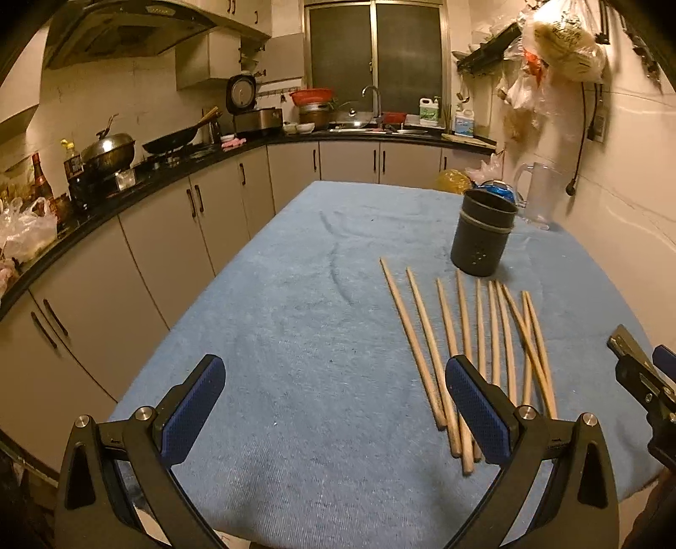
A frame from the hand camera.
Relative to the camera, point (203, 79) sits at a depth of 104.8 centimetres.
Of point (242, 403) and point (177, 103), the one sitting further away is point (177, 103).
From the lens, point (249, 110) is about 144.8 centimetres away.
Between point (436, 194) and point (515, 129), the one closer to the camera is point (436, 194).
